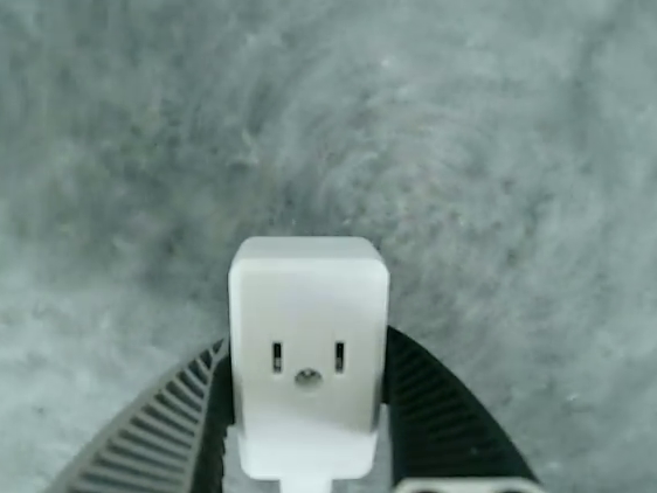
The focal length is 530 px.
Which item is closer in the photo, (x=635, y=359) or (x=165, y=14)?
(x=165, y=14)

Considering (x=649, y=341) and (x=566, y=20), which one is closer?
(x=566, y=20)

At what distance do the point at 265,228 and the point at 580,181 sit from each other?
65mm

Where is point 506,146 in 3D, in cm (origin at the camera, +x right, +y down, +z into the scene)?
(3.5, -2.0, 10.6)

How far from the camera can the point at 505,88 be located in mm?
101

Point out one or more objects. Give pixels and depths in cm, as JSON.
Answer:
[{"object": "white socket", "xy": [306, 313], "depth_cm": 9.7}]

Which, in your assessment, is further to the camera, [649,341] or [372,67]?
[649,341]

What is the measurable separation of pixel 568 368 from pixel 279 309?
87 millimetres

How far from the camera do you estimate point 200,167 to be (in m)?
0.103

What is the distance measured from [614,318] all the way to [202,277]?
100 mm

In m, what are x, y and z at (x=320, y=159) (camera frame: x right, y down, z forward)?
(-0.002, -0.017, 0.104)

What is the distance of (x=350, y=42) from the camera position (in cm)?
9.4

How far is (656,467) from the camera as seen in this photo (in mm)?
168

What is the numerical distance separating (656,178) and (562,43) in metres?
0.037

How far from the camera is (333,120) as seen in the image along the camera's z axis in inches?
3.96

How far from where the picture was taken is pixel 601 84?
0.102m

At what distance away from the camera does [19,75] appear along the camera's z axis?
0.092m

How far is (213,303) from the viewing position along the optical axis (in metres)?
0.121
